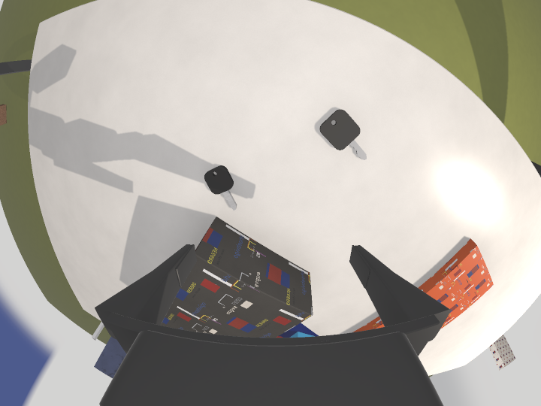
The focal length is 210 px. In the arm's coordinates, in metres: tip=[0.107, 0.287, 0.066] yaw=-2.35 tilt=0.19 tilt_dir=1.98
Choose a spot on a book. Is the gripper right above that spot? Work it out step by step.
Book: at (454, 283)
Spot straight below the gripper: (278, 212)
Error right in the picture ≈ 0.249 m
Error up in the picture ≈ -0.097 m
Picture right, in the arm's axes = (cos(yaw), sin(yaw)) = (cos(-2.35), sin(-2.35)) = (-0.703, -0.711)
Picture up, in the arm's axes = (-sin(yaw), cos(yaw)) = (0.711, -0.703)
Move = error right · picture right + error up · picture up = 0.249 · (-0.703, -0.711) + (-0.097) · (0.711, -0.703) = (-0.244, -0.109) m
Goal = tip + move = (0.107, 0.287) + (-0.244, -0.109) = (-0.137, 0.178) m
Distance to move = √((-0.244)² + (-0.109)²) = 0.267 m
Lined up (within 0.02 m)? 0.267 ≥ 0.02, so no
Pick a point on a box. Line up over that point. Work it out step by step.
Box: at (240, 289)
Spot straight below the gripper: (278, 212)
Error right in the picture ≈ -0.026 m
Error up in the picture ≈ -0.040 m
Picture right, in the arm's axes = (cos(yaw), sin(yaw)) = (cos(-2.35), sin(-2.35)) = (-0.703, -0.711)
Picture up, in the arm's axes = (-sin(yaw), cos(yaw)) = (0.711, -0.703)
Move = error right · picture right + error up · picture up = -0.026 · (-0.703, -0.711) + (-0.040) · (0.711, -0.703) = (-0.010, 0.047) m
Goal = tip + move = (0.107, 0.287) + (-0.010, 0.047) = (0.097, 0.334) m
Distance to move = √((-0.010)² + 0.047²) = 0.048 m
Lined up before moving (within 0.02 m)? 0.048 ≥ 0.02, so no
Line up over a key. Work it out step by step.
Key: at (221, 183)
Spot straight below the gripper: (278, 212)
Error right in the picture ≈ -0.049 m
Error up in the picture ≈ 0.027 m
Picture right, in the arm's axes = (cos(yaw), sin(yaw)) = (cos(-2.35), sin(-2.35)) = (-0.703, -0.711)
Picture up, in the arm's axes = (-sin(yaw), cos(yaw)) = (0.711, -0.703)
Move = error right · picture right + error up · picture up = -0.049 · (-0.703, -0.711) + 0.027 · (0.711, -0.703) = (0.054, 0.016) m
Goal = tip + move = (0.107, 0.287) + (0.054, 0.016) = (0.161, 0.303) m
Distance to move = √(0.054² + 0.016²) = 0.056 m
Lined up before moving (within 0.02 m)? 0.056 ≥ 0.02, so no
